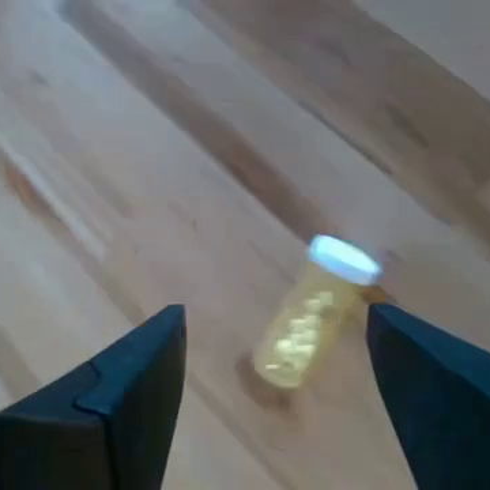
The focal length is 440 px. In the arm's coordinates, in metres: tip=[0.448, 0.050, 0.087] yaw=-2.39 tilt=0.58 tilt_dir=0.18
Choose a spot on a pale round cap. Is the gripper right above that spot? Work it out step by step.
Pale round cap: at (334, 253)
Where the gripper would land: (357, 283)
Gap right in the picture ≈ -0.010 m
Gap up in the picture ≈ 0.012 m
Picture right, in the arm's axes = (cos(yaw), sin(yaw)) = (cos(-2.39), sin(-2.39)) = (-0.731, -0.683)
Picture up, in the arm's axes = (-sin(yaw), cos(yaw)) = (0.683, -0.731)
Move = gap right × picture right + gap up × picture up = -0.010 × (-0.731, -0.683) + 0.012 × (0.683, -0.731) = (0.016, -0.002) m
New position = tip + move = (0.448, 0.050) + (0.016, -0.002) = (0.464, 0.048) m
Length of the move = √(0.016² + (-0.002)²) = 0.016 m
Lined up (within 0.02 m)? 0.016 < 0.02, so yes
